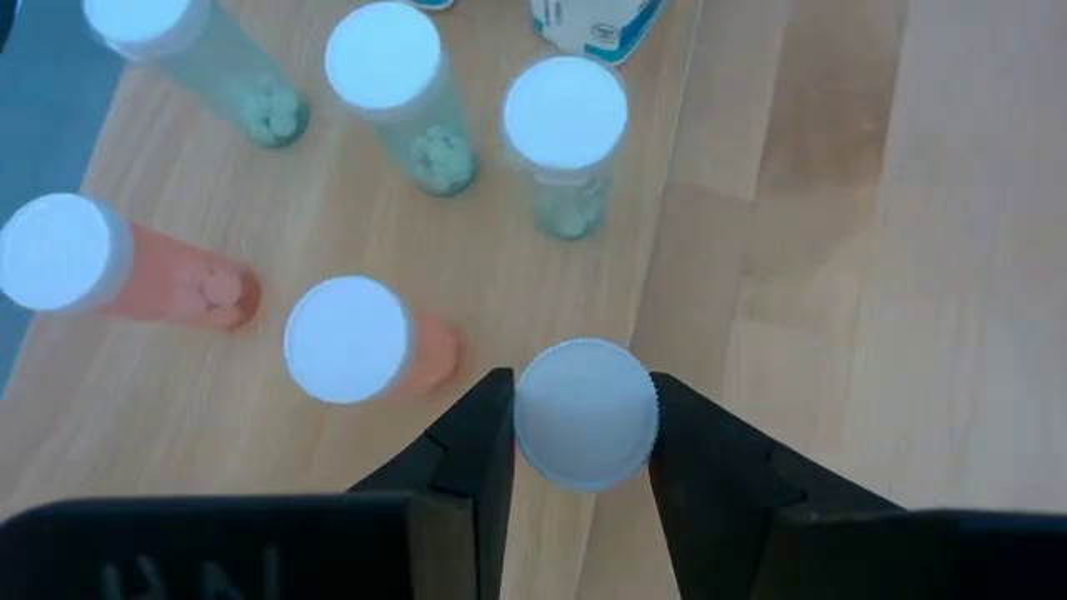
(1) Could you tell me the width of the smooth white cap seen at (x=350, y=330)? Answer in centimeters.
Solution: ~2.6cm.
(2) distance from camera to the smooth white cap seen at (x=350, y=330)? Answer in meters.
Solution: ~0.109m.
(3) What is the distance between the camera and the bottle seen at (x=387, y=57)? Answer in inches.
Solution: ~4.6in.
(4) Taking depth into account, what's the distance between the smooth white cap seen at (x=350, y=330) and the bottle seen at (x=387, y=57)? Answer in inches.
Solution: ~2.4in.
